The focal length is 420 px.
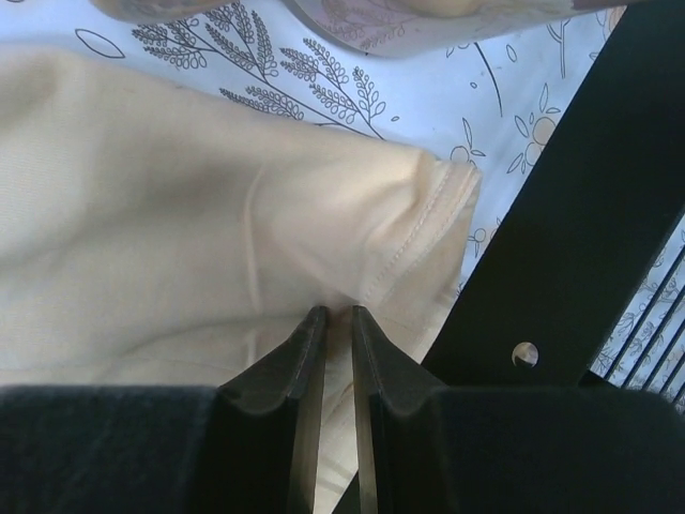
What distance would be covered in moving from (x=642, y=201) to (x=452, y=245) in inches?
2.53

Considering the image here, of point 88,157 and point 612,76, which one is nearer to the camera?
point 88,157

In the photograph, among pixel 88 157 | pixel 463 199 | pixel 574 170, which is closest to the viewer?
pixel 88 157

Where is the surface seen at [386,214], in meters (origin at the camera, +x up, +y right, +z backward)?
(0.016, 0.015, -0.143)

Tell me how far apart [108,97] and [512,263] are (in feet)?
0.41

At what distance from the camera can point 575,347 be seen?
10.8 centimetres

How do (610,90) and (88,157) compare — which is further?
(610,90)

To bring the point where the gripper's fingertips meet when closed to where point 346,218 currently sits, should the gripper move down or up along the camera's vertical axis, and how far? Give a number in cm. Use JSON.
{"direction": "up", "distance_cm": 3.3}

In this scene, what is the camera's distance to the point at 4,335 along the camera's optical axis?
4.32 inches

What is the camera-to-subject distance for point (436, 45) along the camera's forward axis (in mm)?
123

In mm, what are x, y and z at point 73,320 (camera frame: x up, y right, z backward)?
(-16, -74, -114)

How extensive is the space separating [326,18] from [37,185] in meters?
0.09

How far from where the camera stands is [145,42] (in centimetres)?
11.0

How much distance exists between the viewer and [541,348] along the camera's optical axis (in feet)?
0.38

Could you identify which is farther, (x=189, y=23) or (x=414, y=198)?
(x=414, y=198)

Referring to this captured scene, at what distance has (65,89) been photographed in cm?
10.1

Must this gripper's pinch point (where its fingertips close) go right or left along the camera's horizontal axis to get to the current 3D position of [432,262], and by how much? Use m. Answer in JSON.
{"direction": "right", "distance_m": 0.035}

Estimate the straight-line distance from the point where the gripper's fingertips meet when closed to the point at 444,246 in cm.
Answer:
4.8

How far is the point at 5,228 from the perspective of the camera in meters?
0.10

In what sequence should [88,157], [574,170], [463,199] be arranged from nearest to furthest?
1. [88,157]
2. [574,170]
3. [463,199]

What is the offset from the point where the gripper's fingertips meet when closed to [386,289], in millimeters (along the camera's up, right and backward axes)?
(9, 17, -2)

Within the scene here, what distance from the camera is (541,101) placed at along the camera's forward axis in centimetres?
16.5

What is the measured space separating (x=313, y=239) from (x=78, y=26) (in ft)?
0.27

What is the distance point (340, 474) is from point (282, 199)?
0.11m

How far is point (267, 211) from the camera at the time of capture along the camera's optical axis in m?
0.13

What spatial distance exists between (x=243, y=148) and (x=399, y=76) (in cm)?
5.9

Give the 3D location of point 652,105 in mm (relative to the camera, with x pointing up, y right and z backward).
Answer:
(44, 88, -118)
